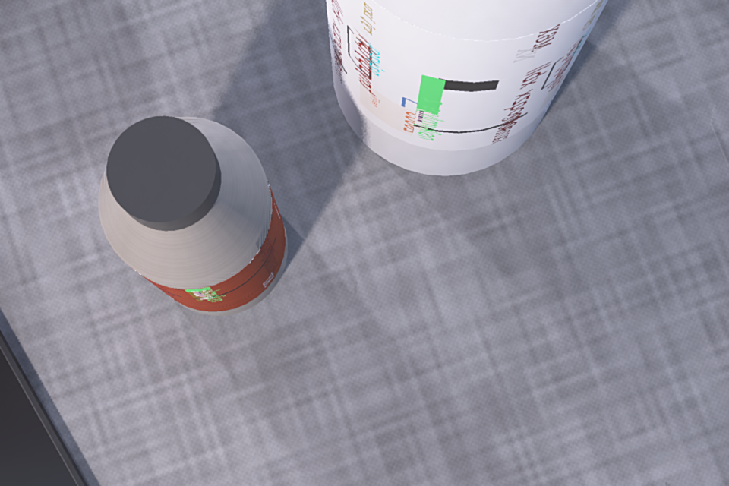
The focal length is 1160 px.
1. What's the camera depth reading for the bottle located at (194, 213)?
about 319 mm
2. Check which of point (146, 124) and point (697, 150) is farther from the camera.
point (697, 150)
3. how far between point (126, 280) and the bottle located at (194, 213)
about 137 mm
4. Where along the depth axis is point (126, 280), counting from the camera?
about 447 mm
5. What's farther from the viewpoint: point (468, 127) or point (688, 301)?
point (688, 301)
